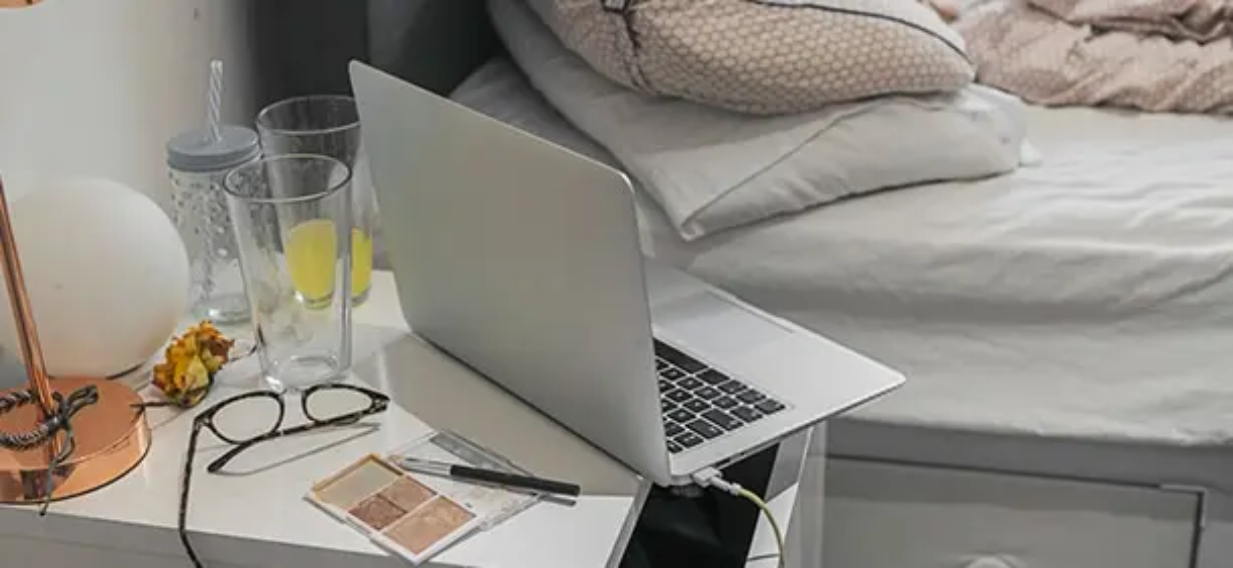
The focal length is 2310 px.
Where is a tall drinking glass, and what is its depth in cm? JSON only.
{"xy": [296, 263], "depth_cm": 151.4}
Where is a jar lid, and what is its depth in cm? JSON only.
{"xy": [211, 150], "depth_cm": 159.9}
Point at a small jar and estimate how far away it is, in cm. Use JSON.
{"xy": [211, 217], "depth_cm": 162.1}
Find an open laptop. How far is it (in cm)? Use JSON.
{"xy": [581, 294], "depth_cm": 139.6}
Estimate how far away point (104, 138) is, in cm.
163.8
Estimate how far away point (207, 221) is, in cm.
162.2
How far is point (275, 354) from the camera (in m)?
1.530
